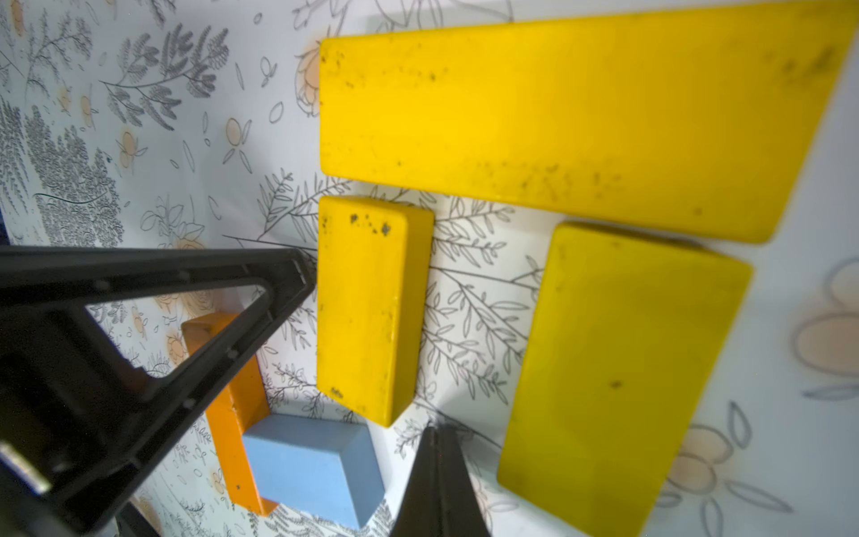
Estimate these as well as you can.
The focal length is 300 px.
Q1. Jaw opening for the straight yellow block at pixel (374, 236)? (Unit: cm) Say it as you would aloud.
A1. Three centimetres

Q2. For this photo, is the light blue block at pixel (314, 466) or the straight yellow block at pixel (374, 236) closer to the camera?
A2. The straight yellow block

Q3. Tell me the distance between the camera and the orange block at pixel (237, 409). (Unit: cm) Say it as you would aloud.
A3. Thirteen centimetres

